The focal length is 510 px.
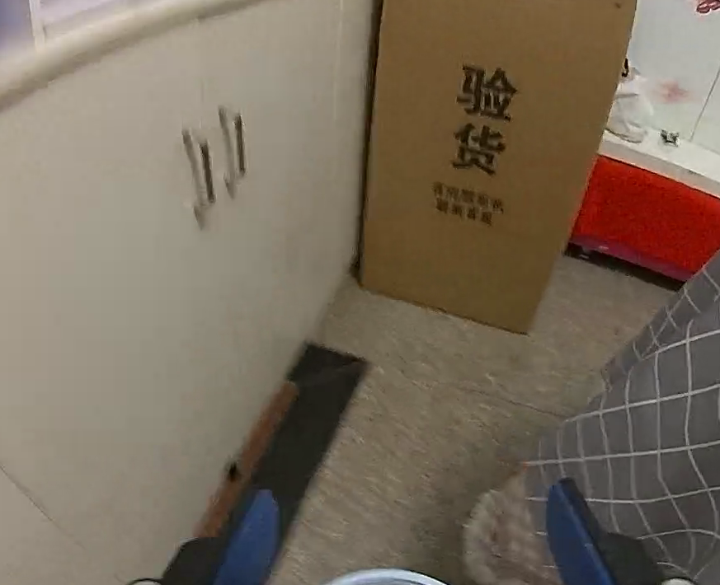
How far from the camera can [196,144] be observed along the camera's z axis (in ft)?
1.681

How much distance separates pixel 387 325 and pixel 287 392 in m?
0.293

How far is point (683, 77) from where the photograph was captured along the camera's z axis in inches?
48.32

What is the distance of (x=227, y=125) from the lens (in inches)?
21.94

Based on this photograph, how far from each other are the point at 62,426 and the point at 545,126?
881 mm

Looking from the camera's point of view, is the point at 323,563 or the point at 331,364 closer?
the point at 323,563

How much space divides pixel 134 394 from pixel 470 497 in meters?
0.618

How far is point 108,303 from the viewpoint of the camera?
0.444 meters

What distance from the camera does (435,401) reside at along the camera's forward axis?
1014mm

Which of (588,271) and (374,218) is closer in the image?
(374,218)

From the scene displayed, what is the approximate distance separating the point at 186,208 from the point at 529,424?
0.785 metres

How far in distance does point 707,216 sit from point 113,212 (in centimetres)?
137.4

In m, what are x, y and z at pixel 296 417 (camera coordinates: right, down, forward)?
(-0.127, 0.243, 0.974)

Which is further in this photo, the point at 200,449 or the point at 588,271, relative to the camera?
the point at 588,271

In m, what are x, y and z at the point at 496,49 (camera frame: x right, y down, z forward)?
(0.226, -0.436, 0.801)

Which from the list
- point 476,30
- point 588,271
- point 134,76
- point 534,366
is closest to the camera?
point 134,76

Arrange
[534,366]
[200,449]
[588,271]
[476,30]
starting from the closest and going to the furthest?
[200,449] < [476,30] < [534,366] < [588,271]

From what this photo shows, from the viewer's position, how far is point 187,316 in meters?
0.593

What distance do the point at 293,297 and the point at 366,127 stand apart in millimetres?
396

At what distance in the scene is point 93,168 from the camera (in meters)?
0.380

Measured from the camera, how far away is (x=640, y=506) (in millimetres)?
322

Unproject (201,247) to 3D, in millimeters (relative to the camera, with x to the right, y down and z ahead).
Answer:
(-188, -57, 585)

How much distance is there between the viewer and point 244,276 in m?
0.713
